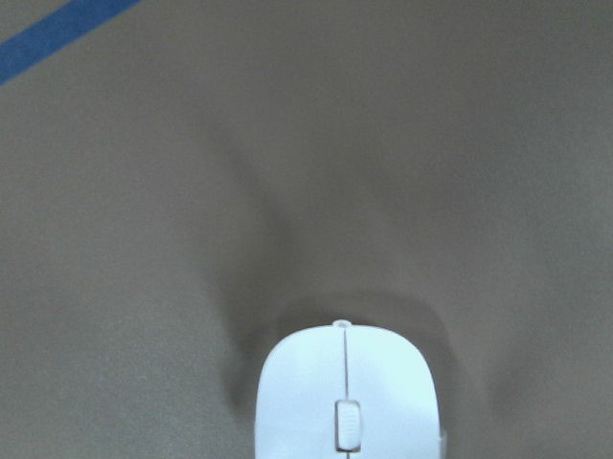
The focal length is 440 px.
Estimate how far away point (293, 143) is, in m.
0.14
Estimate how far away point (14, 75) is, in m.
0.14
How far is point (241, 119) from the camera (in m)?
0.14
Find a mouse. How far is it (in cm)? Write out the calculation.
Pixel: (346, 389)
Edge pixels: (258, 389), (434, 389)
Apparent size = 434 - 258 = 176 px
Physical size ~ 5.5 cm
Distance from the camera = focal length * physical size / apparent size = 440 * 5.5 / 176 = 13.8 cm
